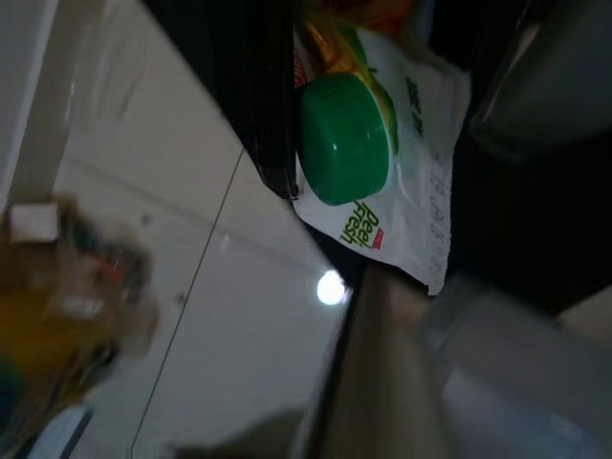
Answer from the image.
Which sits further from the lens, the green-capped carton located at (373, 143) or pixel (252, 220)? Use a full sentence.
Seen from the camera, of pixel (252, 220) and the green-capped carton located at (373, 143) the further one is pixel (252, 220).
What's the camera's distance to pixel (133, 223)? Use a full sentence.
The z-distance from the camera to pixel (133, 223) is 79.9cm.
What's the z-distance of pixel (97, 394) from the camera? Use a full sentence.
The distance from the camera to pixel (97, 394) is 86.0cm.
Q: distance between pixel (229, 419) and the green-capped carton located at (373, 143)? Use a full sentence.
distance from pixel (229, 419) to the green-capped carton located at (373, 143) is roughly 86.1cm
Depth order question: does pixel (360, 227) come after pixel (292, 245) going away from the camera?
No
Compute the depth of pixel (229, 419) in camera coordinates. Use a full sentence.
The estimated depth of pixel (229, 419) from the camera is 81.6cm.
What depth does the camera see pixel (193, 306) at? Use a full sentence.
Looking through the camera, pixel (193, 306) is about 79.5cm away.
